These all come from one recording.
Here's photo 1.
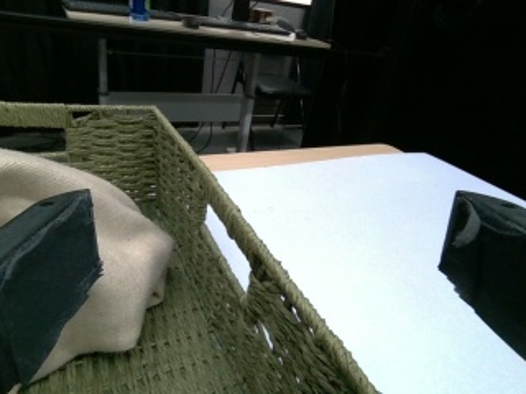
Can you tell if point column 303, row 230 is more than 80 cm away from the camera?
No
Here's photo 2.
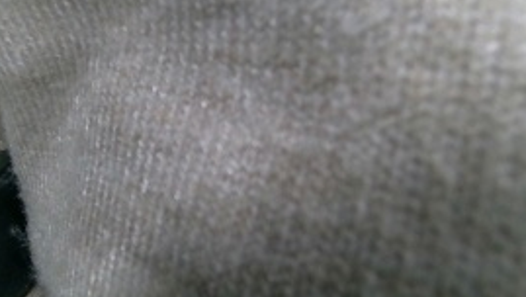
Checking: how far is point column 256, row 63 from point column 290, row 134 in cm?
1.1
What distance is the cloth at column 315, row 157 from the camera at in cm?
5.6
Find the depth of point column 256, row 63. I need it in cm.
6.1
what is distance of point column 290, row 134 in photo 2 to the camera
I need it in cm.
5.8
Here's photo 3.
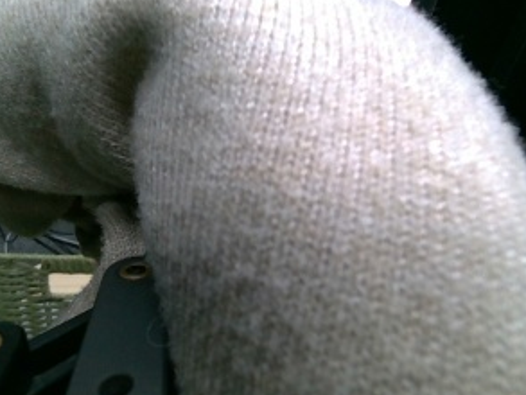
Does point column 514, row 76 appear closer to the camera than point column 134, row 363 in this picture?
No
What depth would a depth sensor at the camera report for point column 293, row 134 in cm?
5.7
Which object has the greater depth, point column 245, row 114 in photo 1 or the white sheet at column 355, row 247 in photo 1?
point column 245, row 114 in photo 1
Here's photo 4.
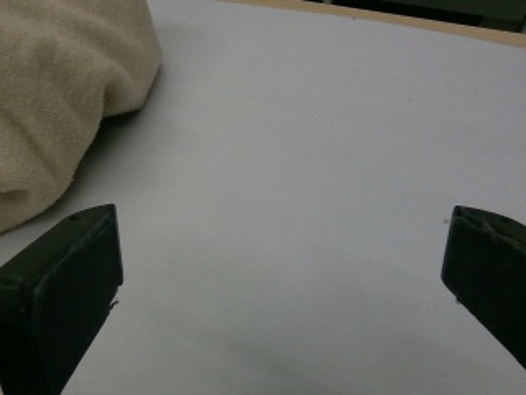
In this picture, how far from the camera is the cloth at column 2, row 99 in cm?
15.3
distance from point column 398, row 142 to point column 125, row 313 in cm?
18.0
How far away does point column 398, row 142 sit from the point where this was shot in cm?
22.3
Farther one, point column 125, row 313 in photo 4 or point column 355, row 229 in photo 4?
point column 355, row 229 in photo 4
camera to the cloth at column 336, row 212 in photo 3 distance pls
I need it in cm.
5.4
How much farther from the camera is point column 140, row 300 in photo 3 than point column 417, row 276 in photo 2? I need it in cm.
2.2
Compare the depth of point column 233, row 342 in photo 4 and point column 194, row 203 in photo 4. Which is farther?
point column 194, row 203 in photo 4
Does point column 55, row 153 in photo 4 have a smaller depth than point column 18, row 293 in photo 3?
Yes
